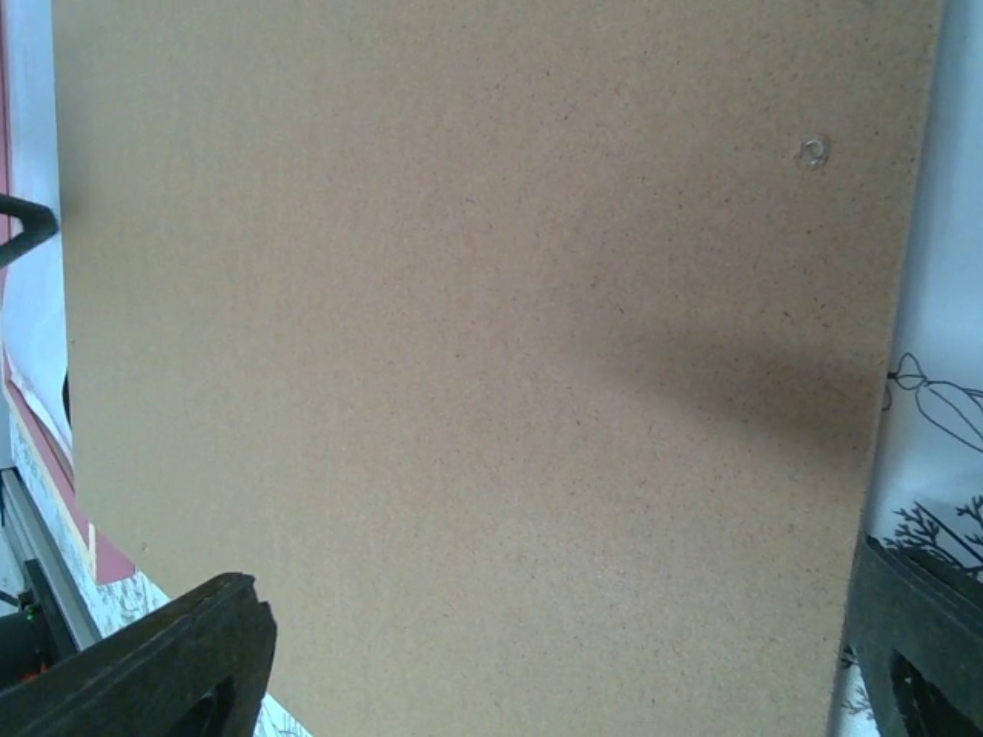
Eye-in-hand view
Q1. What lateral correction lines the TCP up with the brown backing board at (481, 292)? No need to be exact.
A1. Left: 2 centimetres.

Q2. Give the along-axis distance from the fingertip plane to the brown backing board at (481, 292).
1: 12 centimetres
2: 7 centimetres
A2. 2

